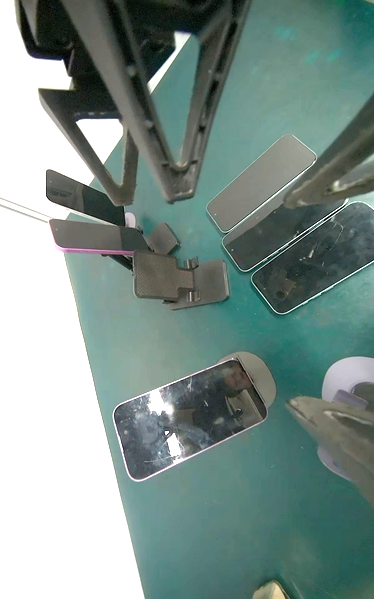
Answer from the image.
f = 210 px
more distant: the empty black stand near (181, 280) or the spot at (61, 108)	The empty black stand near (181, 280).
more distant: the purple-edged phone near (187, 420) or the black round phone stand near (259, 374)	The black round phone stand.
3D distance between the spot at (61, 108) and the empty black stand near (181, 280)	216 mm.
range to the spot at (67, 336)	548 mm.
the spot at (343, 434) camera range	69 mm.
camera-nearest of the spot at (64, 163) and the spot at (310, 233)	The spot at (310, 233).
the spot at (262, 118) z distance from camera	327 mm.
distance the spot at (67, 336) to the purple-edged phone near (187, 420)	434 mm.
